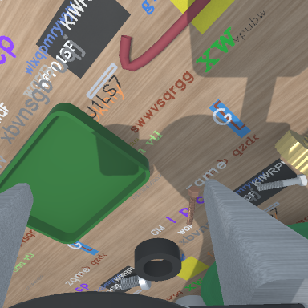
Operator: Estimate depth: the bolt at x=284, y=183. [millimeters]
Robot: 251
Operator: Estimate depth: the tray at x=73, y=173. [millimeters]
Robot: 235
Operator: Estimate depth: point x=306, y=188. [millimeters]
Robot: 266
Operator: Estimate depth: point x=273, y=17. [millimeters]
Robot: 177
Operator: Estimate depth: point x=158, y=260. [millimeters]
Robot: 318
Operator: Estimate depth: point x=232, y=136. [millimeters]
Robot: 227
